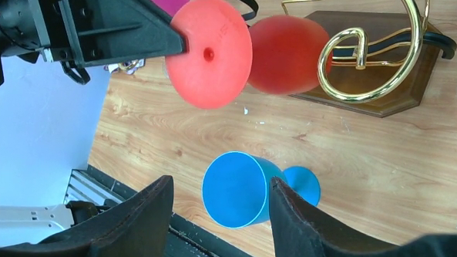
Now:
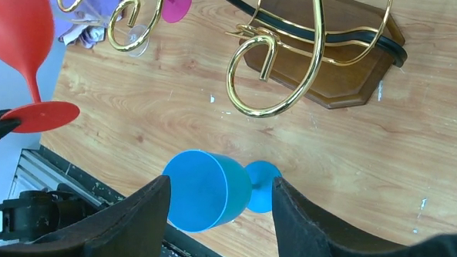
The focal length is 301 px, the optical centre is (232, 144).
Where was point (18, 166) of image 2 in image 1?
[69, 185]
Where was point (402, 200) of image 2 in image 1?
[442, 196]
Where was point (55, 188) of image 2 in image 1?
[101, 204]
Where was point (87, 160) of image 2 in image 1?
[131, 176]
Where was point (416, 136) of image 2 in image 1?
[451, 132]
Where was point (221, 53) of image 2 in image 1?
hidden
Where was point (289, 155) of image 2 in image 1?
[323, 159]
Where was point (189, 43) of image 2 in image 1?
hidden
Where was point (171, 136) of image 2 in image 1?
[208, 149]
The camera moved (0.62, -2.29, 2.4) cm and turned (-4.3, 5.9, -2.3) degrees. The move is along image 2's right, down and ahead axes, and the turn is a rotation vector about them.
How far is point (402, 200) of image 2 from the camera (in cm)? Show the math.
Same point in image 1: (442, 196)
Lens distortion: small
With the camera's turn undone = (442, 196) rotated by (4.3, -5.9, 2.3) degrees = (395, 178)
Parallax in y = 178 - 200 = -22 px
Pixels from centre = 178 - 144 = 34 px
Depth = (focal length · move down - pixels from centre · move ahead) / parallax = (301 · (-2.29) - 34 · 2.4) / (-22) = (-689.29 - 81.6) / (-22) = -770.89 / (-22) = 35.0 cm
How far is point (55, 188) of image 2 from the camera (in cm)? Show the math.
Same point in image 1: (101, 204)
Lens distortion: small
With the camera's turn undone = (101, 204) rotated by (4.3, -5.9, 2.3) degrees = (62, 177)
Parallax in y = 177 - 188 = -11 px
Pixels from centre = 177 - 144 = 33 px
Depth = (focal length · move down - pixels from centre · move ahead) / parallax = (301 · (-2.29) - 33 · 2.4) / (-11) = (-689.29 - 79.2) / (-11) = -768.49 / (-11) = 69.9 cm
